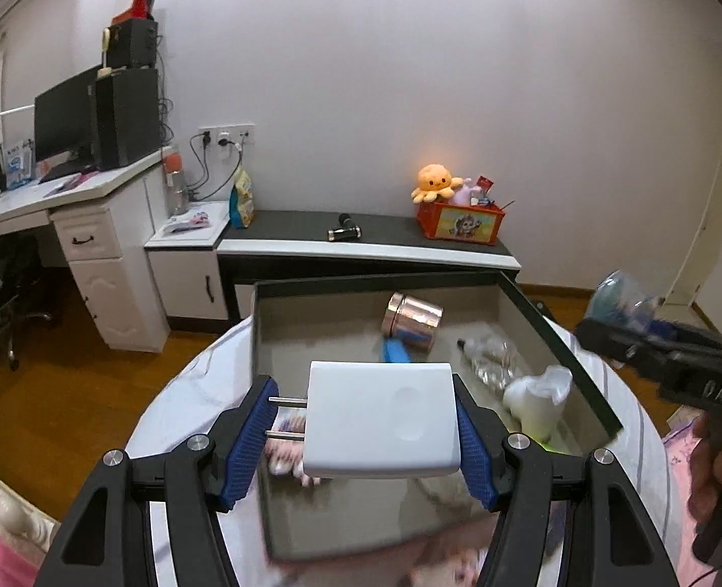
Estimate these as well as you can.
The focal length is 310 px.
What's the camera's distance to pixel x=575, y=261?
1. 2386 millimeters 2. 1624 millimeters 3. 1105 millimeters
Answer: 2. 1624 millimeters
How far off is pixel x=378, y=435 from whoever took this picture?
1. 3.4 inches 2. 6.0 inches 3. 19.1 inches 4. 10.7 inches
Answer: 1. 3.4 inches
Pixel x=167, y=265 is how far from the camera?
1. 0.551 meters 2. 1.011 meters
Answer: 2. 1.011 meters
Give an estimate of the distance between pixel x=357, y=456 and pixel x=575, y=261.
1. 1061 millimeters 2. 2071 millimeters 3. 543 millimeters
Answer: 2. 2071 millimeters
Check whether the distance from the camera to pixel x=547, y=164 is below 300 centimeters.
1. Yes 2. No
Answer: 1. Yes
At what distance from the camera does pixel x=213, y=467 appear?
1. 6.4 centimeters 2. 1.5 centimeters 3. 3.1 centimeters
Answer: 1. 6.4 centimeters
